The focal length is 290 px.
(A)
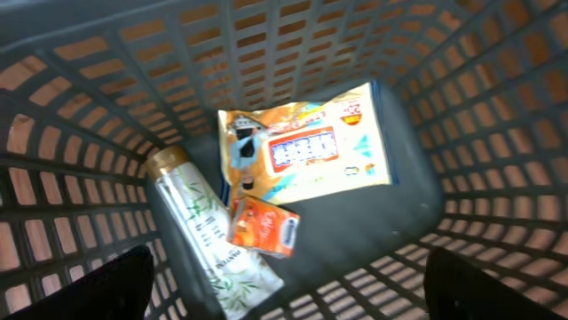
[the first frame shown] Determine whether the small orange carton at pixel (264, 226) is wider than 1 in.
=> yes
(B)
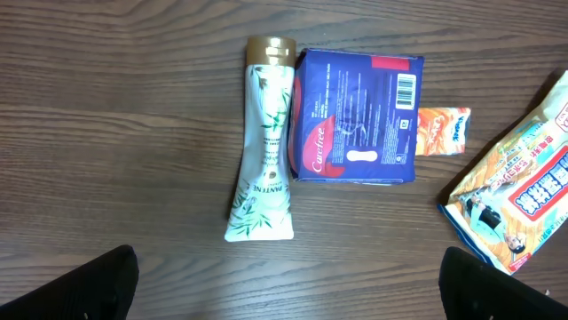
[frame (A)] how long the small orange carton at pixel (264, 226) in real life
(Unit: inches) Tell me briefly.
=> Around 3.0 in long.
